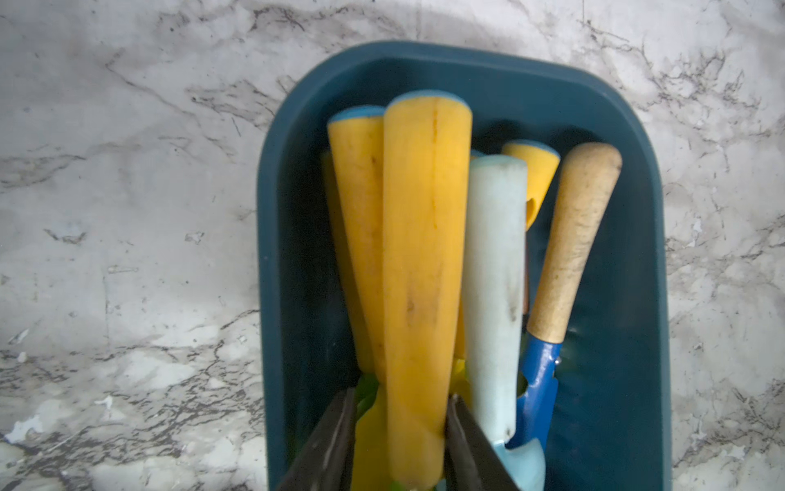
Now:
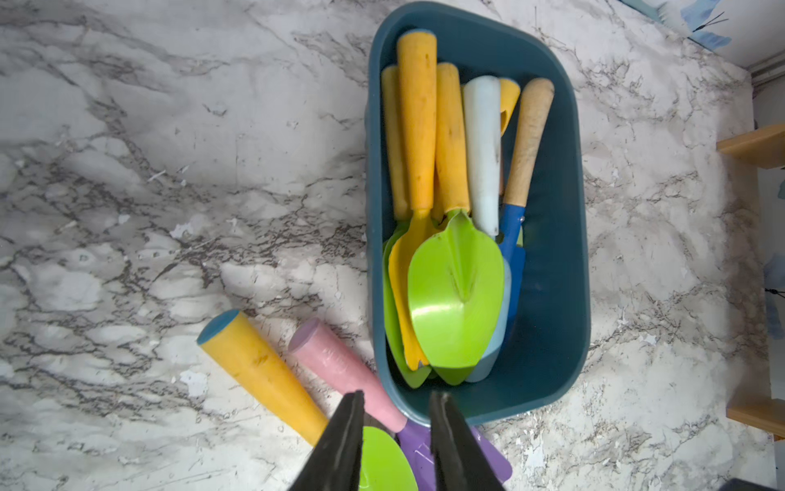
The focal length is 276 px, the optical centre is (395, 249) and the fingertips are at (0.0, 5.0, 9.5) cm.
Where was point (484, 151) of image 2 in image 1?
[491, 303]
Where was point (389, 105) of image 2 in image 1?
[334, 214]
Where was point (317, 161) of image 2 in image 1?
[237, 288]
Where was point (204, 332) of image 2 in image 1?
out of view
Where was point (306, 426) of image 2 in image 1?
out of view
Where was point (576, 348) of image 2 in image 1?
out of view
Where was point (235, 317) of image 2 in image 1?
out of view
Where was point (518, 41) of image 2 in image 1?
[560, 84]
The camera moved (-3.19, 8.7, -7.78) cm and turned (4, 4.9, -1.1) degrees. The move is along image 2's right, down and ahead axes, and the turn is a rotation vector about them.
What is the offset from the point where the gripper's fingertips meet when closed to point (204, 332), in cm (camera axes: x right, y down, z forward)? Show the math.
Same point in image 1: out of view, so can't triangulate
Depth ≈ 15.1 cm
Right of the camera ≈ -10.5 cm
Down from the camera ≈ 4.2 cm
Offset = (right, down, depth) − fingertips = (-10.5, 4.2, 15.1) − (0.0, 5.0, 9.5) = (-10.5, -0.8, 5.6) cm
Is that point where the fingertips would close? no
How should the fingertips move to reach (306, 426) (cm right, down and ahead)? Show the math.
Same point in image 1: out of view, so can't triangulate
Depth ≈ 17.5 cm
Right of the camera ≈ -5.7 cm
Down from the camera ≈ 10.5 cm
Offset = (right, down, depth) − fingertips = (-5.7, 10.5, 17.5) − (0.0, 5.0, 9.5) = (-5.7, 5.5, 8.0) cm
Is that point where the fingertips would close? no
